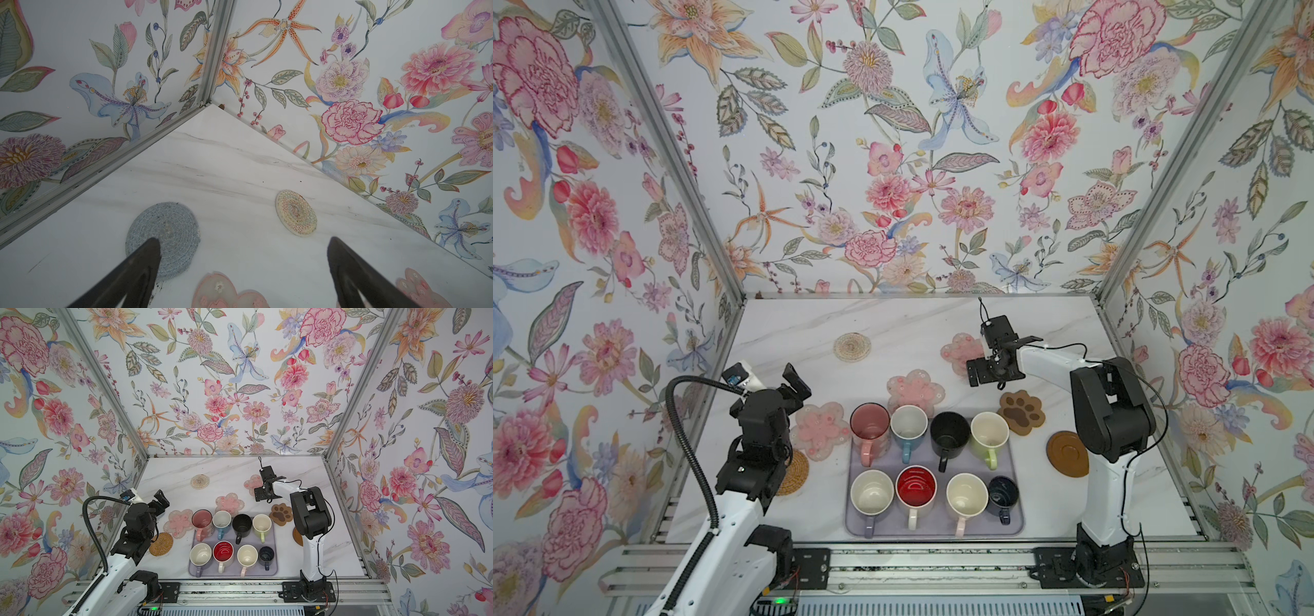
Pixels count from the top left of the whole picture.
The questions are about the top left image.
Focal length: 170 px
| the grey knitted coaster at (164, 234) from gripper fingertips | 23.0 cm |
